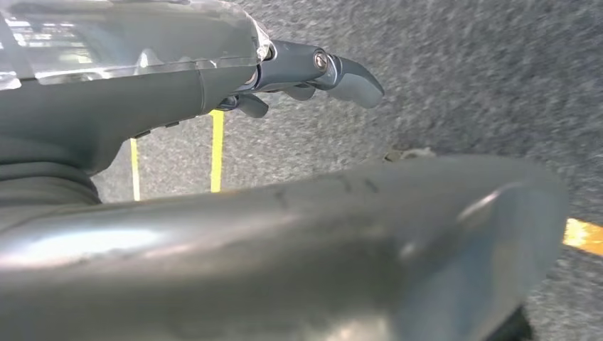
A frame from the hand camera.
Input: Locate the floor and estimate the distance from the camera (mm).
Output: column 484, row 78, 225 mm
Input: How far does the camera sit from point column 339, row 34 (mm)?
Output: The photo places point column 339, row 34 at a depth of 304 mm.
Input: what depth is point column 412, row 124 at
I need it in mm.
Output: The estimated depth of point column 412, row 124 from the camera is 266 mm.
